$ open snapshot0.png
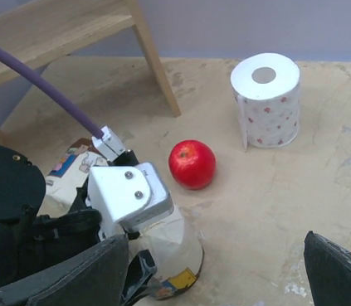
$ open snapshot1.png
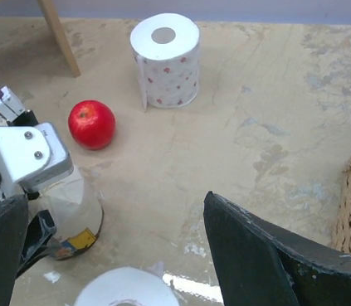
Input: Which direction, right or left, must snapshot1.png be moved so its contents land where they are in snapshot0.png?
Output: Right
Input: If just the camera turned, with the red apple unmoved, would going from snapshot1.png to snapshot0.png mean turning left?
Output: Yes
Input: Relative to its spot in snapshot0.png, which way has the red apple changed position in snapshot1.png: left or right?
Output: Left
